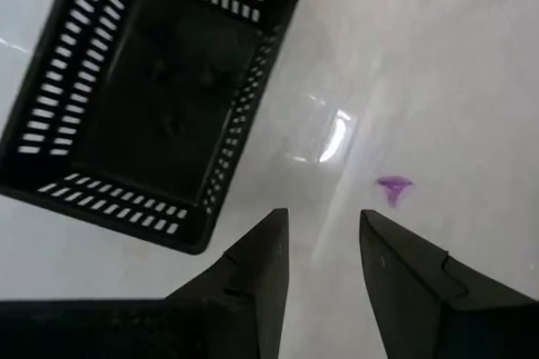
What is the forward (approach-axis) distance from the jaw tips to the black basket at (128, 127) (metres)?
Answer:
The black basket at (128, 127): 0.127 m.
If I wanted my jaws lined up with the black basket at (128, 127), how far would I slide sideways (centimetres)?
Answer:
Looks like 11.6 cm to the left.
